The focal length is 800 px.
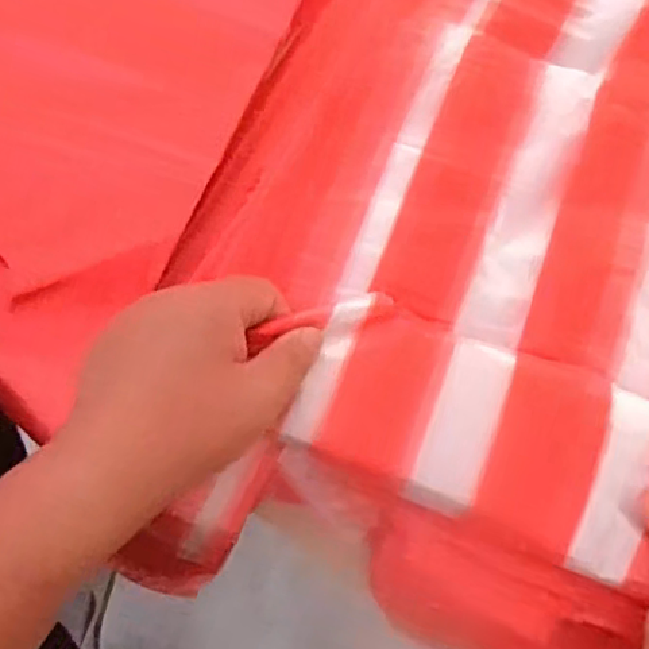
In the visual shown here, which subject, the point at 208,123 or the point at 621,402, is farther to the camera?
the point at 208,123

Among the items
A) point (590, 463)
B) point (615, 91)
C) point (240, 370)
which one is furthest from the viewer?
point (615, 91)

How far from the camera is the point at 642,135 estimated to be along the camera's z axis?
1.417 ft

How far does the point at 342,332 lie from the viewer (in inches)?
15.70

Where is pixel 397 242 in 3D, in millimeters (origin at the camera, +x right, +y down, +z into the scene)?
(36, -44, 420)

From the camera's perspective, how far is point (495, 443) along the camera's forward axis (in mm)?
392

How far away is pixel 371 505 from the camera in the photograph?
408 mm

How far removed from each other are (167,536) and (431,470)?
0.446 ft

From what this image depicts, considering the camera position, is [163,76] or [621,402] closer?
[621,402]

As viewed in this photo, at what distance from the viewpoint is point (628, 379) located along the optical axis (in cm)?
40.8

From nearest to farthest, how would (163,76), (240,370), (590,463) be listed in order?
(240,370) < (590,463) < (163,76)

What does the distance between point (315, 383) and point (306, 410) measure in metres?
0.014

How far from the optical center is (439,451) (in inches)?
15.35

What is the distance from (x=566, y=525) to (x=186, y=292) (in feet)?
0.656

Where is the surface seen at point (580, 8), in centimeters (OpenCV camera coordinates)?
(14.5, -18.3, 46.7)

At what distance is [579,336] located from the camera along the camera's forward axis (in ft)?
1.352

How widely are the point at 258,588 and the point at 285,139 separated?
0.545m

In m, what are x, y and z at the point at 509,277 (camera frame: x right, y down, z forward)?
(0.091, -0.026, 0.420)

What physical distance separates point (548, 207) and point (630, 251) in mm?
44

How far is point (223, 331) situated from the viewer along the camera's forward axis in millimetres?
344

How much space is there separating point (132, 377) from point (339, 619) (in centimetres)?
59.8

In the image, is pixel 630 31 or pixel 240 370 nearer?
pixel 240 370

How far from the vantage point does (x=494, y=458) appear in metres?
0.391
